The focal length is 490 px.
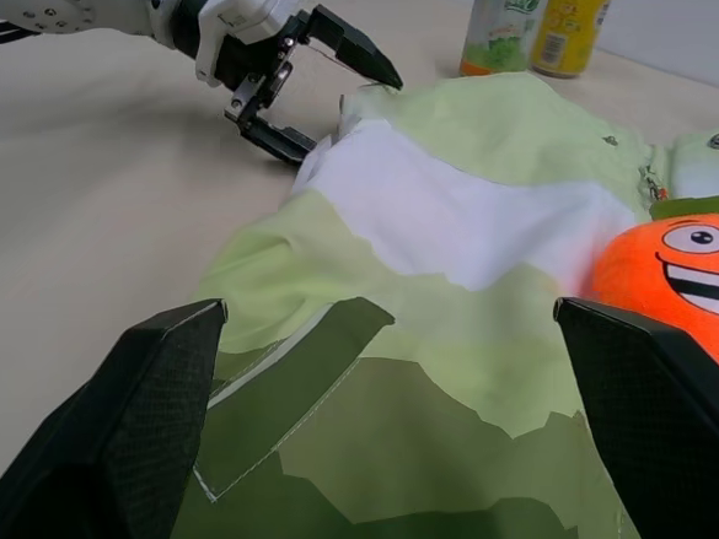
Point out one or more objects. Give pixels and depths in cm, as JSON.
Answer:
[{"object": "toy", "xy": [687, 273], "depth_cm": 17.2}]

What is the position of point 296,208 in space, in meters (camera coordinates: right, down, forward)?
(-0.027, -0.026, 0.206)

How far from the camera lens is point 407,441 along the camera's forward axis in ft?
0.452

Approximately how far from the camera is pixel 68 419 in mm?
60

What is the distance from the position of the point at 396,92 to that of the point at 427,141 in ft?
0.198

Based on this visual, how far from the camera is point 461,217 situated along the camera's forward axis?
244 millimetres

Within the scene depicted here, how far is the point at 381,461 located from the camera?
0.134 meters

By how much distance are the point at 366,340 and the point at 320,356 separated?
1.8 cm

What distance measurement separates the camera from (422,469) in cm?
13.2

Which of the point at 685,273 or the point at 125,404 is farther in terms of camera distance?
the point at 685,273

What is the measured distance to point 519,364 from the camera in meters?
0.164

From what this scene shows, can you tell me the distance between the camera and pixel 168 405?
7.3 cm

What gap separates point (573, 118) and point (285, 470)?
0.959 ft

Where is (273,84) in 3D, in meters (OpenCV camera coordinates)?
(-0.053, -0.114, 0.297)

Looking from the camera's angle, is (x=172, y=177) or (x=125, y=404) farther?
(x=172, y=177)

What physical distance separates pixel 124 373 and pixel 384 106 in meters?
0.268

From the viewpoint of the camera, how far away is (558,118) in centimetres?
31.4

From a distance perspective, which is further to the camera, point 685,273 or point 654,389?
point 685,273
